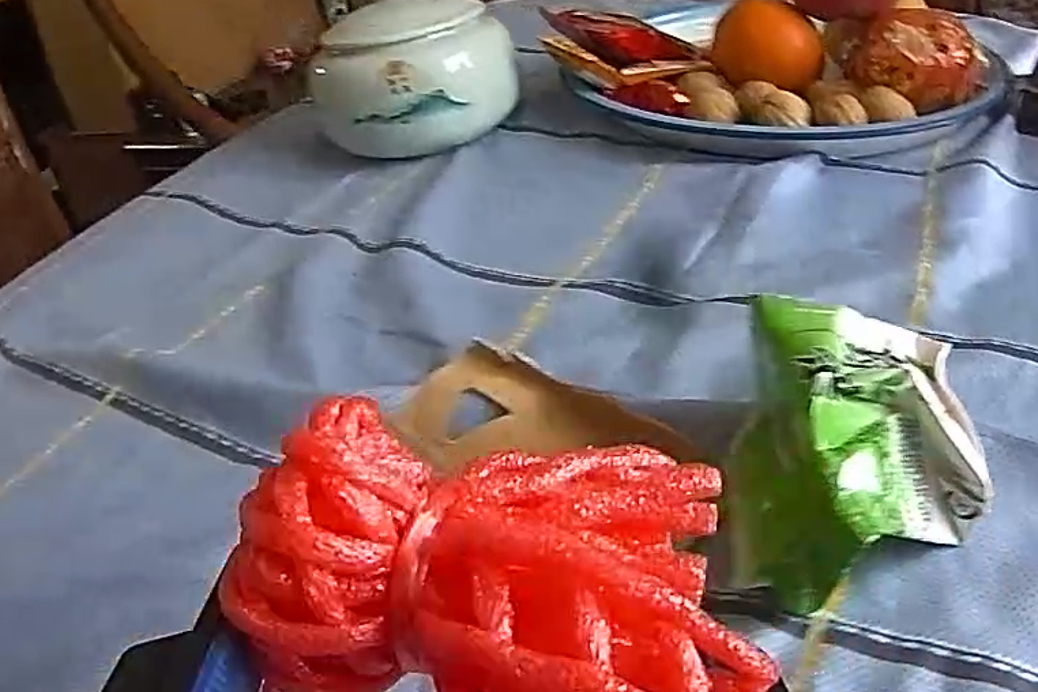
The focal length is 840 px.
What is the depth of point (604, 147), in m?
0.48
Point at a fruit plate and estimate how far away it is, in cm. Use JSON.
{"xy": [800, 74], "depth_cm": 45.1}
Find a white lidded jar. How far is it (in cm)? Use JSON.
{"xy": [412, 81], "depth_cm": 47.9}
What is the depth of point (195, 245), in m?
0.48
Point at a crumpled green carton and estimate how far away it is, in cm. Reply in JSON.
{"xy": [841, 469], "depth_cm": 18.3}
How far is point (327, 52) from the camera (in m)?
0.51
